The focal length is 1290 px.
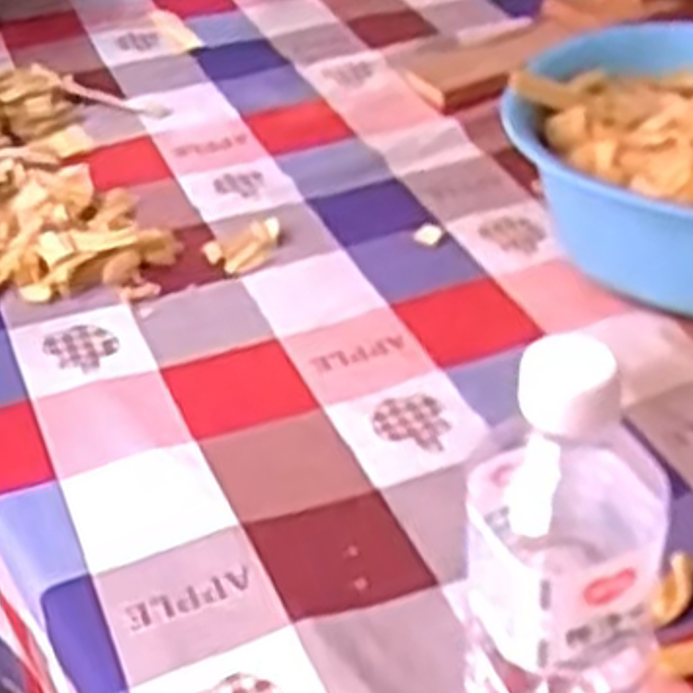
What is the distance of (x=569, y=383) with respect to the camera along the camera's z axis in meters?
0.395

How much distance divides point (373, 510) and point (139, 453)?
13.8cm

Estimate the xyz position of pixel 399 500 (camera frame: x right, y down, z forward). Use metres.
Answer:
(0.028, 0.080, 0.673)

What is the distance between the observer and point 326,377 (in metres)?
0.761

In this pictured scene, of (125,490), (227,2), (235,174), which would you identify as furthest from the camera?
(227,2)

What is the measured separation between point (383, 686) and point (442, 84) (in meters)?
0.590

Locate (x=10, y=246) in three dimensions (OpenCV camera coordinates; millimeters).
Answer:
(-225, -67, 881)

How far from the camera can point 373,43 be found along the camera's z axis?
3.692 ft

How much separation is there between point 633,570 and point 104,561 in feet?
0.999

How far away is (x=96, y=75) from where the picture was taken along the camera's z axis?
111.9cm

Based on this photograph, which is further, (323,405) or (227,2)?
(227,2)

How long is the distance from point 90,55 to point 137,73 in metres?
0.053

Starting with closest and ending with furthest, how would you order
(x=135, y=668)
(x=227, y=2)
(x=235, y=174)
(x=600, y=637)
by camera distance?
(x=600, y=637), (x=135, y=668), (x=235, y=174), (x=227, y=2)

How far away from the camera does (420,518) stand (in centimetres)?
65.8

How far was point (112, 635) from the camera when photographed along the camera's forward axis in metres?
0.612

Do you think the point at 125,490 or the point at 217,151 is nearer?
the point at 125,490

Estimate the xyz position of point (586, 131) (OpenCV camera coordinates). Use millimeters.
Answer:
(148, -132, 785)

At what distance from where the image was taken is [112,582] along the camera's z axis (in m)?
0.631

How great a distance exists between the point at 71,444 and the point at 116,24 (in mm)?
595

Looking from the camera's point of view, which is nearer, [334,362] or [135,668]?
[135,668]

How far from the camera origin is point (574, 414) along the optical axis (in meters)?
0.395

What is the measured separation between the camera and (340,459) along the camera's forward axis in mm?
698

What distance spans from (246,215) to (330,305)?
0.127 meters
